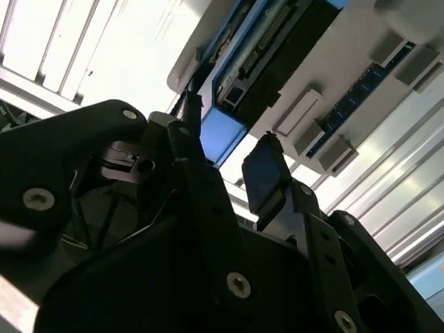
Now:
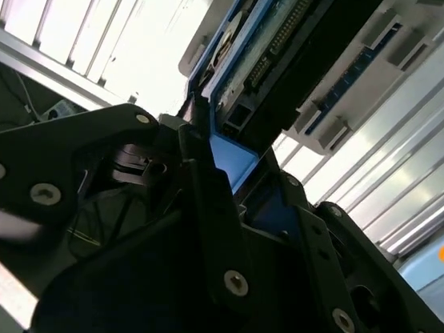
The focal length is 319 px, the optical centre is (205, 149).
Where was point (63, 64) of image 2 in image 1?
[32, 80]
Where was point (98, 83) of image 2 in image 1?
[73, 100]
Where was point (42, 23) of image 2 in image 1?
[4, 33]
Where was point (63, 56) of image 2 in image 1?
[32, 70]
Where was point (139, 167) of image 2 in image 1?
moved
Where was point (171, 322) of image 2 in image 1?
on the gripper
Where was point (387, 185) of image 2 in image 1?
[390, 199]
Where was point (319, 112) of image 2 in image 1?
[322, 133]
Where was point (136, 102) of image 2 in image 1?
hidden
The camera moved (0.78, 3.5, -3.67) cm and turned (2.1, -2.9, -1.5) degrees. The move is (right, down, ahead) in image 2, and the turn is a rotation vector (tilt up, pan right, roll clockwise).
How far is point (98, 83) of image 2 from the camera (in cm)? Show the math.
Match in image 1: (73, 100)
Lens distortion: small
Without the rotation = (73, 100) rotated by (-2.1, 2.9, 1.5) degrees = (93, 110)
Disparity in y = 110 - 83 = 27 px
Pixels from centre = 110 - 149 = -39 px
Depth = (focal length * move down - pixels from centre * move ahead) / disparity = (319 * 3.5 - (-39) * (-3.67)) / 27 = (1116.5 - 143.13) / 27 = 973.37 / 27 = 36.1 cm
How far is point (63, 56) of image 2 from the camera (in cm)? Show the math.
Match in image 1: (32, 70)
Lens distortion: small
Without the rotation = (32, 70) rotated by (-2.1, 2.9, 1.5) degrees = (56, 80)
Disparity in y = 80 - 56 = 24 px
Pixels from centre = 80 - 149 = -69 px
Depth = (focal length * move down - pixels from centre * move ahead) / disparity = (319 * 3.5 - (-69) * (-3.67)) / 24 = (1116.5 - 253.23) / 24 = 863.27 / 24 = 36.0 cm
